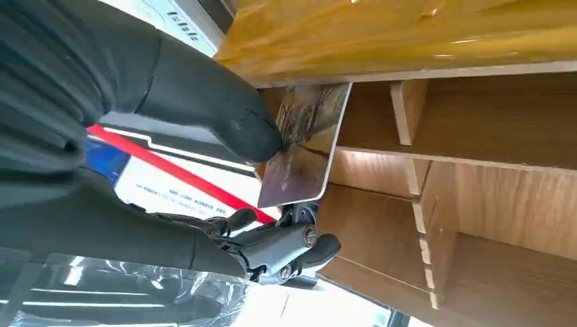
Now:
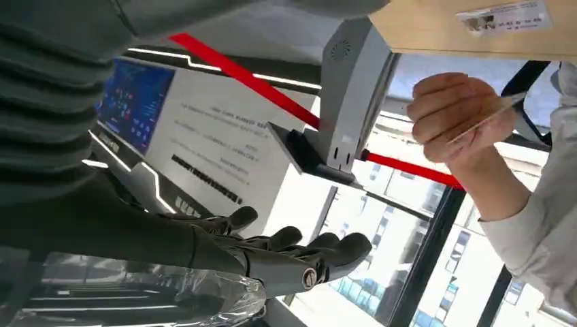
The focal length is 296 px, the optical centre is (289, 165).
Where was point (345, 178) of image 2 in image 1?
[305, 284]
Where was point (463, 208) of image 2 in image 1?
hidden
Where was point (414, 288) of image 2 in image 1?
out of view
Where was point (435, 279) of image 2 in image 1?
out of view
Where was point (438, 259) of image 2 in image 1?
out of view
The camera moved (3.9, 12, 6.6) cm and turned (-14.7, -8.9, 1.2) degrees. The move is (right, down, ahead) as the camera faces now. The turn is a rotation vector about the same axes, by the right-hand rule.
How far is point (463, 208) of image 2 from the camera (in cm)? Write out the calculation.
In image 1: hidden, so can't triangulate
Depth ~ 298.4 cm
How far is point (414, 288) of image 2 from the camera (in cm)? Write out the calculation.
In image 1: out of view, so can't triangulate
Depth ~ 304.7 cm
